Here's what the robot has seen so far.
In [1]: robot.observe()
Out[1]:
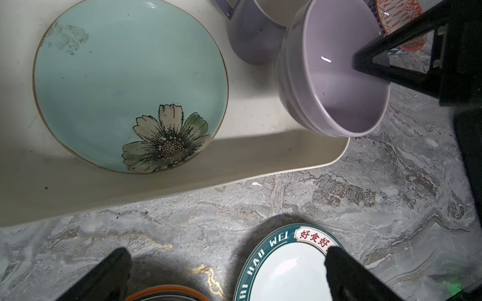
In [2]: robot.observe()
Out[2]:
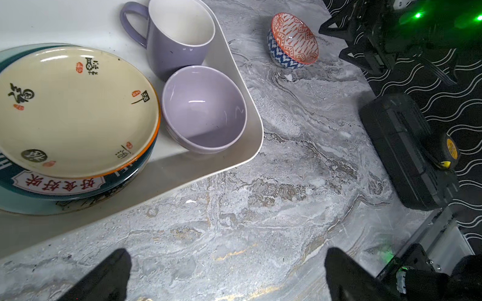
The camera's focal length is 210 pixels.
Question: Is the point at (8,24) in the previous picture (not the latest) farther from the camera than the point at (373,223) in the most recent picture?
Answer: no

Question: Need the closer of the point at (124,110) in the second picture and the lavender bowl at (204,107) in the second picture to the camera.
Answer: point at (124,110) in the second picture

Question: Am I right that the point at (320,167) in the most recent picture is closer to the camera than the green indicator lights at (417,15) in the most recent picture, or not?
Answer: no

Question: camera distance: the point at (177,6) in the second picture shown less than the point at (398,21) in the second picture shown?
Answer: yes

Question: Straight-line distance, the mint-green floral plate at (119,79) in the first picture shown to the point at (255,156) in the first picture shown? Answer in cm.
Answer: 19

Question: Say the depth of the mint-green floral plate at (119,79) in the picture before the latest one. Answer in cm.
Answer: 23

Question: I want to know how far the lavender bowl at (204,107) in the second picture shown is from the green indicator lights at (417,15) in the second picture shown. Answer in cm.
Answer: 32

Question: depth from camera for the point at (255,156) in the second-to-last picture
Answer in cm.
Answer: 28

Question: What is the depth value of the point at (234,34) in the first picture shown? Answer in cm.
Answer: 27

